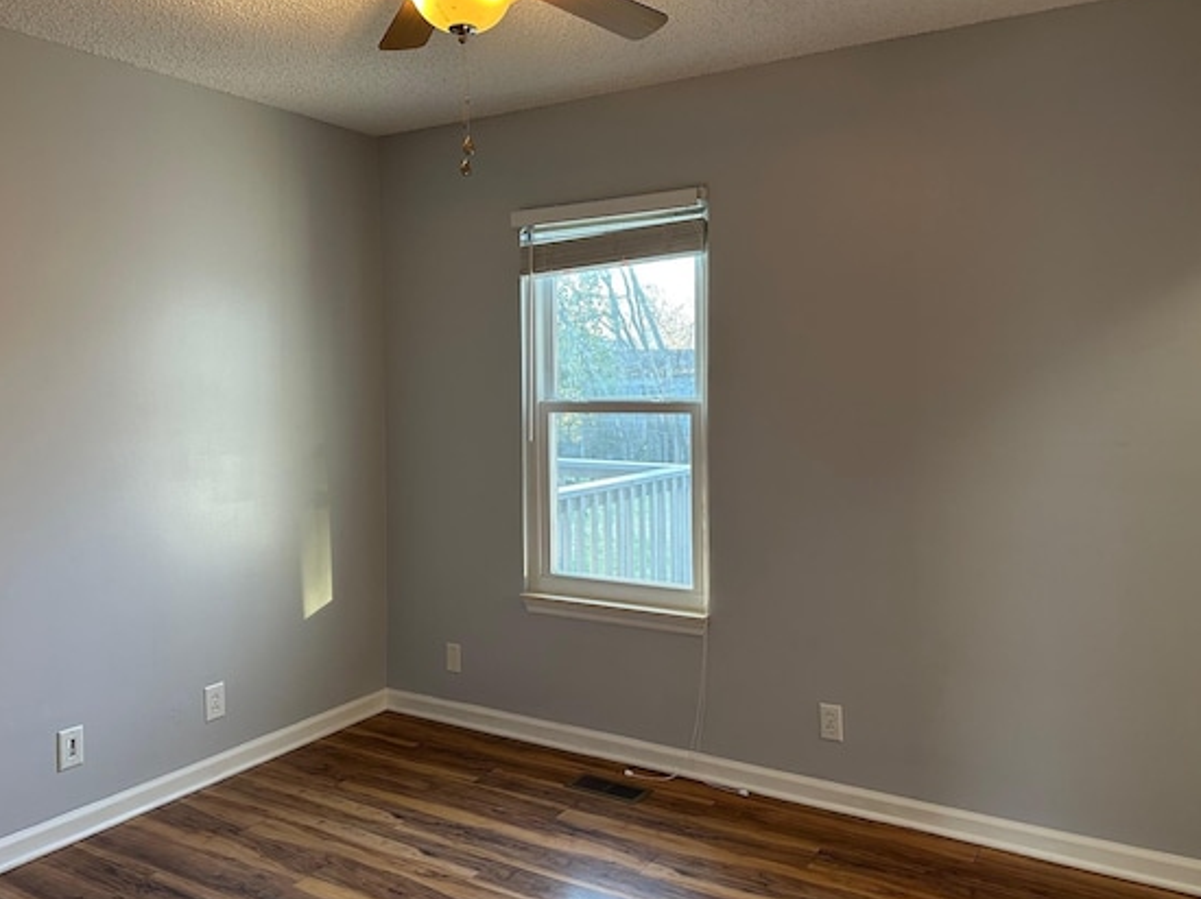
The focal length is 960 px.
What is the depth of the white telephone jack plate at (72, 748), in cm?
293.4
